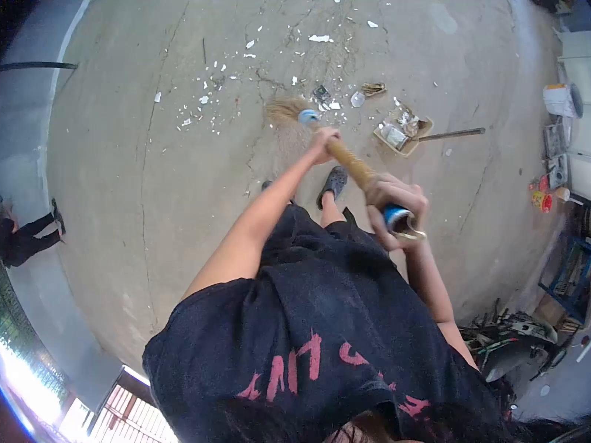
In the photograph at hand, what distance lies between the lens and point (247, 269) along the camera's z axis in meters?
0.27

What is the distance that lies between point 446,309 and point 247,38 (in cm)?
144.4

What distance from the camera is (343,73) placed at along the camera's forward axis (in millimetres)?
991

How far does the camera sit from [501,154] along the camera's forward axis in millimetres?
1013

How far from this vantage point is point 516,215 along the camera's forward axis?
117.3cm

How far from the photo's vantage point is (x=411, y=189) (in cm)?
23.1

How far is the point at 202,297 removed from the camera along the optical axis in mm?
166

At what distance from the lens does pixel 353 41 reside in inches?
35.73

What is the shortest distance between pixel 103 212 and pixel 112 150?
52.5 centimetres

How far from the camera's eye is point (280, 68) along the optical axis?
1.00 m

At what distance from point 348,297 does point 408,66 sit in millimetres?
1297

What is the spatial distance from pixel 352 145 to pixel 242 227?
94.0cm

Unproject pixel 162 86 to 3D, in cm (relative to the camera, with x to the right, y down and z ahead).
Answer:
(-84.6, -82.7, 104.4)

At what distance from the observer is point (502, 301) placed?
133.2cm

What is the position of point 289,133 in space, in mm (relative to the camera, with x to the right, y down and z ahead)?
(-34, -460, 1122)

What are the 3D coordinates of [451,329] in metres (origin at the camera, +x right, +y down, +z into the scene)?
(0.242, 0.174, 0.266)
